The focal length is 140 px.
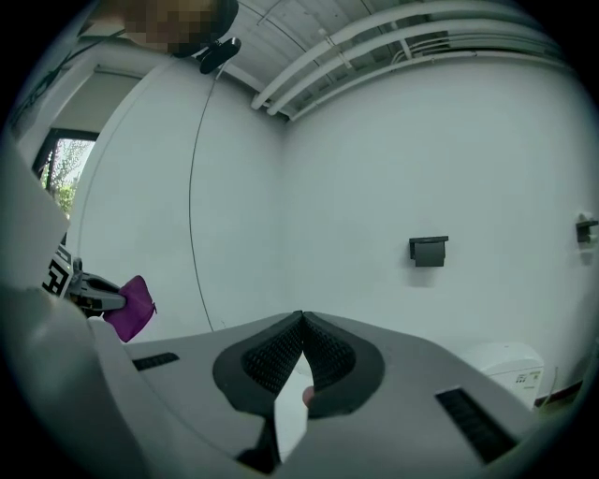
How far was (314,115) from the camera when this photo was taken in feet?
3.905

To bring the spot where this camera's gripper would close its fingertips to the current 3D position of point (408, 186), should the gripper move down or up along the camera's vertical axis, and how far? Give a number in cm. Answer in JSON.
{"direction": "up", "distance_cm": 36.1}

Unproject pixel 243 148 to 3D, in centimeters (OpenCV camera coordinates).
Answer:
(-52.0, -83.7, 108.6)

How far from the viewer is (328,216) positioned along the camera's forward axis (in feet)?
3.297

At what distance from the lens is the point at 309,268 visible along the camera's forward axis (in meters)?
1.084

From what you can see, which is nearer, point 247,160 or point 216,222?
point 216,222

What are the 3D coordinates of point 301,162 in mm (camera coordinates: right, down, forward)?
(0, -747, 1234)

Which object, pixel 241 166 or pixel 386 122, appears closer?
pixel 386 122

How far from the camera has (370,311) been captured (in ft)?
2.468

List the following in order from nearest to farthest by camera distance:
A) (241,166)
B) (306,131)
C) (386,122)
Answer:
(386,122) < (241,166) < (306,131)

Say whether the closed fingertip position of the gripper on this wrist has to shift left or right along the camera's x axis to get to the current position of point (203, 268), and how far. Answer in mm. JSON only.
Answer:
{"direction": "left", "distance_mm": 641}

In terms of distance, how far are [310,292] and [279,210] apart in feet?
2.668

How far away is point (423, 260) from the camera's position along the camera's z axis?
52.8 centimetres

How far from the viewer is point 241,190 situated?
106.1 cm

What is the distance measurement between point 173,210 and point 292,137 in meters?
1.358

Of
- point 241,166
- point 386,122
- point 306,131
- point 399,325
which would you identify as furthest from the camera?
point 306,131

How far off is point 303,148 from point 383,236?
110.3 cm

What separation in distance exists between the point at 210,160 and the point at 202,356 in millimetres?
1244

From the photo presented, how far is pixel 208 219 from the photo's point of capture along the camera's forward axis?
0.866m

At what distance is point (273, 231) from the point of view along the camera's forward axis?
1.281 metres

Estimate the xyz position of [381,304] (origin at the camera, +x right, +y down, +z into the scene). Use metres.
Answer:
(0.458, 0.364, 0.714)

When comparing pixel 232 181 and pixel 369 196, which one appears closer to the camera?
pixel 369 196

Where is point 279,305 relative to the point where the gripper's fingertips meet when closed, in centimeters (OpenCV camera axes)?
(-20.2, 54.6, 114.1)

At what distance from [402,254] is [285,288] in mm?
963

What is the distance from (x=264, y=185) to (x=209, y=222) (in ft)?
1.989

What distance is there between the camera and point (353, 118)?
90.0 cm

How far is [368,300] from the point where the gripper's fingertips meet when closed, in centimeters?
83.3
